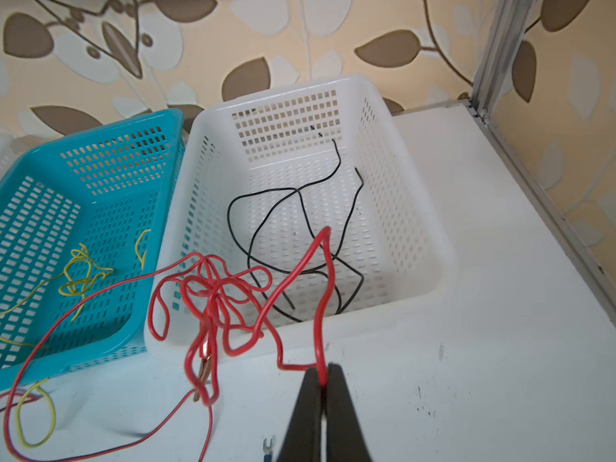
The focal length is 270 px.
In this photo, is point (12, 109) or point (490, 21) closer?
point (490, 21)

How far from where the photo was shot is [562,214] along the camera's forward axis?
14.67 inches

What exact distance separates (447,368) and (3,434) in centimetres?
47.1

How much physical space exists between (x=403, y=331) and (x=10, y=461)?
426 millimetres

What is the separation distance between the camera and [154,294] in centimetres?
24.6

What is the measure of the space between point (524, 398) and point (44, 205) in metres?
0.66

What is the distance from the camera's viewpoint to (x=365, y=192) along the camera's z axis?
386 mm

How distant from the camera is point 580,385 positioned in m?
0.23

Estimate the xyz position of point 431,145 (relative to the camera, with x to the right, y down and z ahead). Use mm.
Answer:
(202, -131, 428)

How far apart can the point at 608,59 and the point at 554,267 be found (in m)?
0.23

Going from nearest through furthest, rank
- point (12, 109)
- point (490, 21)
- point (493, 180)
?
point (493, 180) → point (490, 21) → point (12, 109)

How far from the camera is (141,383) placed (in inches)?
12.42

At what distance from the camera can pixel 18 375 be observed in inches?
9.09

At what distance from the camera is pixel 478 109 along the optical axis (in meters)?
0.49

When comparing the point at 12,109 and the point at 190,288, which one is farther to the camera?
the point at 12,109

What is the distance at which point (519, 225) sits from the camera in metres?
0.32

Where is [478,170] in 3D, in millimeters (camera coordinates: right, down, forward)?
(251, -83, 383)
